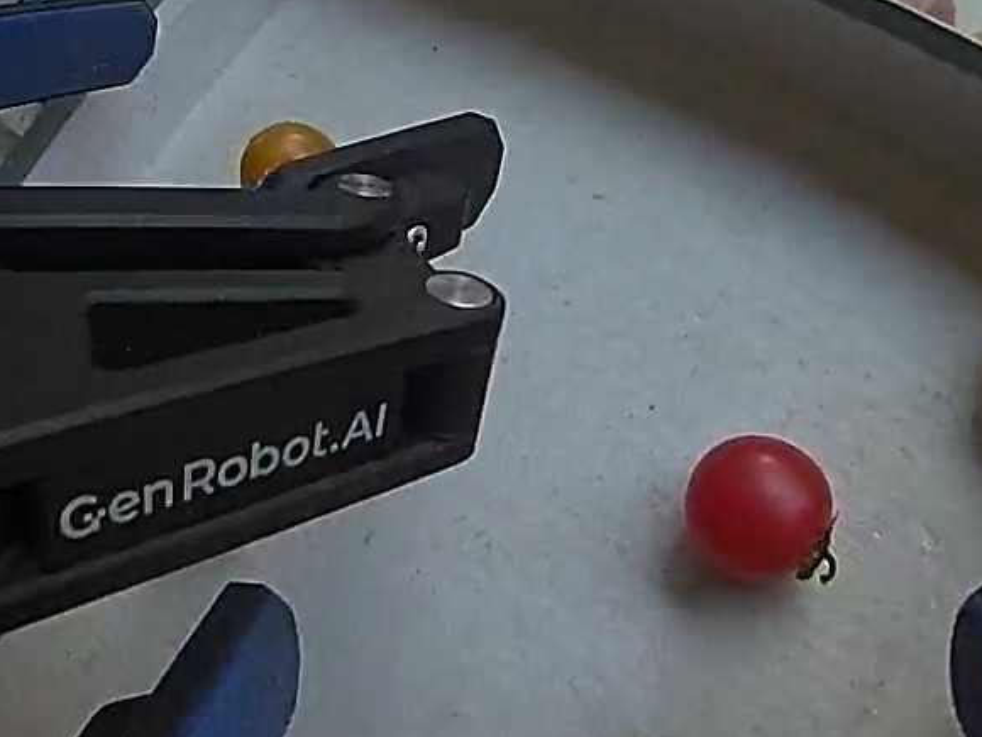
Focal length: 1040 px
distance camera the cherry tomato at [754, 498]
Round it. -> 15 centimetres or so.
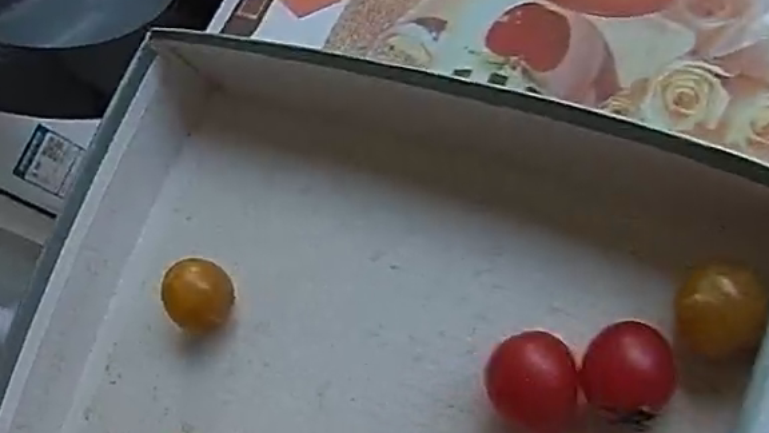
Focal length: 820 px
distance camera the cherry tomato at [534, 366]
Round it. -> 18 centimetres or so.
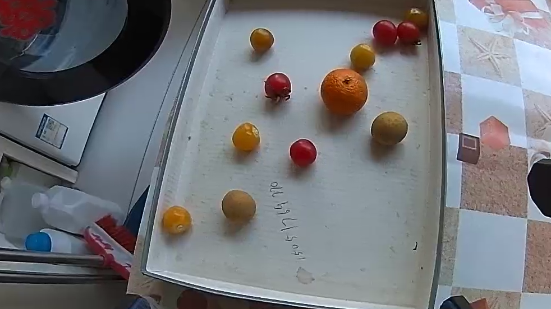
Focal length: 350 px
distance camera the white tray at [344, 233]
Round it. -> 26 centimetres or so.
